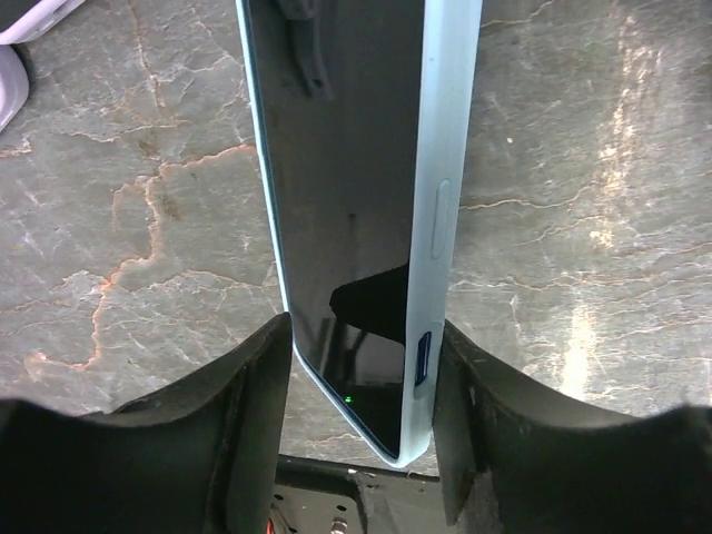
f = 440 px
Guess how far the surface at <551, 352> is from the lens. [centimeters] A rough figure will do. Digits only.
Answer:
17
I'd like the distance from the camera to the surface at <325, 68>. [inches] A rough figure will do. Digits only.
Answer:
4
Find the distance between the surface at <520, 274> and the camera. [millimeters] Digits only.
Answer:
151
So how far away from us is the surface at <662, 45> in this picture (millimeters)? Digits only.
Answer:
105
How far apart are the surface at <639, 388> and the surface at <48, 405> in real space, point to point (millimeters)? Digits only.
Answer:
341
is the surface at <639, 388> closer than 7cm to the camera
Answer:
No
